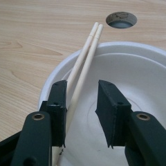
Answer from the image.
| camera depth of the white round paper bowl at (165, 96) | 15 centimeters |
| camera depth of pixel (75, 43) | 23 centimeters |
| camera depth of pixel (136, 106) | 16 centimeters |
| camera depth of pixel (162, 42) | 22 centimeters |
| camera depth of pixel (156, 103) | 16 centimeters |
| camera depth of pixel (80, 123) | 15 centimeters |
